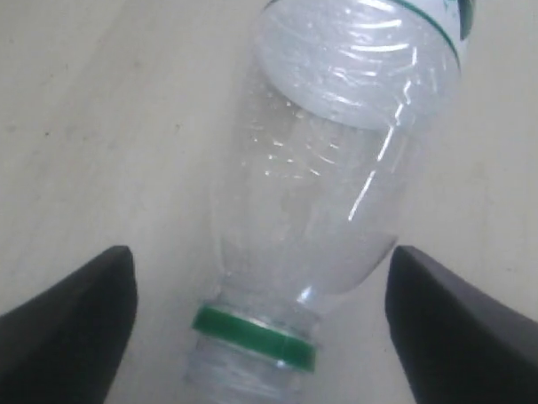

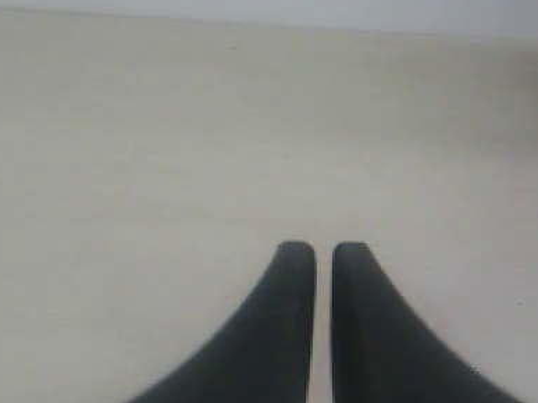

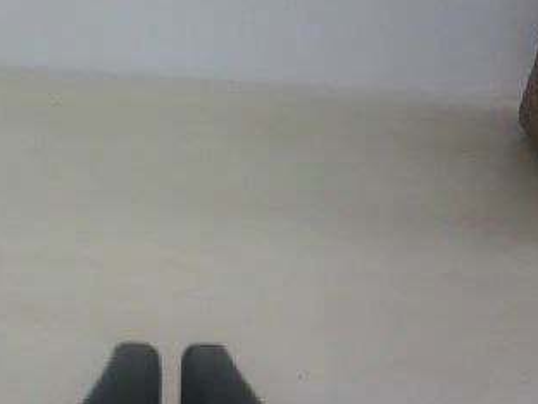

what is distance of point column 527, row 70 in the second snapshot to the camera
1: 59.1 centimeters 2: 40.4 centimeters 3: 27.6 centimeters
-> 1
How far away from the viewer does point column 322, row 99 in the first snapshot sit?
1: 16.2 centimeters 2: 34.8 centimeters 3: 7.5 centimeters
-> 1
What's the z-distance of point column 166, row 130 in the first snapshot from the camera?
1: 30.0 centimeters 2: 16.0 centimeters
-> 2
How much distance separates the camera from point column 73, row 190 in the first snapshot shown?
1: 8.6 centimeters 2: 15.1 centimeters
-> 2
